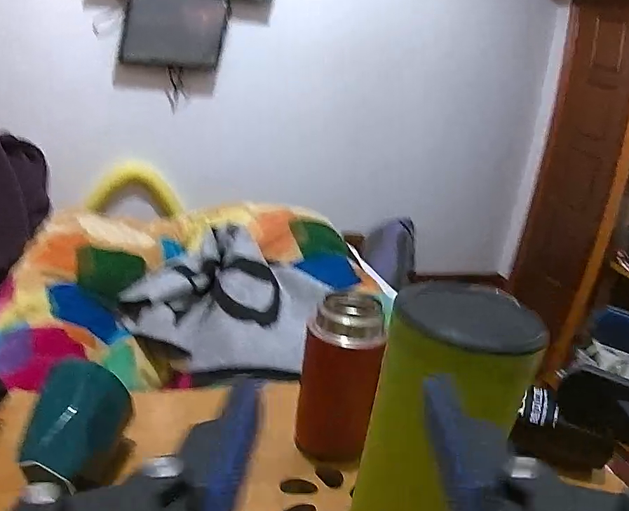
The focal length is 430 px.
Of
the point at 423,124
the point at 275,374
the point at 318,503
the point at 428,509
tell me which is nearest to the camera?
the point at 428,509

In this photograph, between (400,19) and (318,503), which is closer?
(318,503)

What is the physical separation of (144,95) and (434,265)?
1.775 metres

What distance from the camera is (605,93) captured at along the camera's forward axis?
72.93 inches

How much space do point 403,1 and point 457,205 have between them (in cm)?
115.1

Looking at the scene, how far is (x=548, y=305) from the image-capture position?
225.8 centimetres

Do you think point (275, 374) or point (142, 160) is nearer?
point (275, 374)

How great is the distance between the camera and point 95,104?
4.860ft

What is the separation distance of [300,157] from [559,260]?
5.145 feet

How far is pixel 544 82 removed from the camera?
223.2 centimetres

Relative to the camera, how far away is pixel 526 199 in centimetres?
244.7

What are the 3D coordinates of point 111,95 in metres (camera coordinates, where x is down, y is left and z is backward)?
(-0.637, 0.812, -1.494)

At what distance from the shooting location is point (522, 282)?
246.8cm

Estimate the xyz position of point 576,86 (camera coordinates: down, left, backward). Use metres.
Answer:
(-1.014, -1.500, -2.042)

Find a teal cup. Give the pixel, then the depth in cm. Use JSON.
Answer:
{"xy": [75, 423], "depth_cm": 23.1}

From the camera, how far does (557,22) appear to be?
2.082 metres

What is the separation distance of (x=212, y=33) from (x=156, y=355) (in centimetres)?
137.1

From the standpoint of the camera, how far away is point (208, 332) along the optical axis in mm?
548

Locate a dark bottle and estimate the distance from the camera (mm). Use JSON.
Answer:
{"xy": [541, 406], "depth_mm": 317}
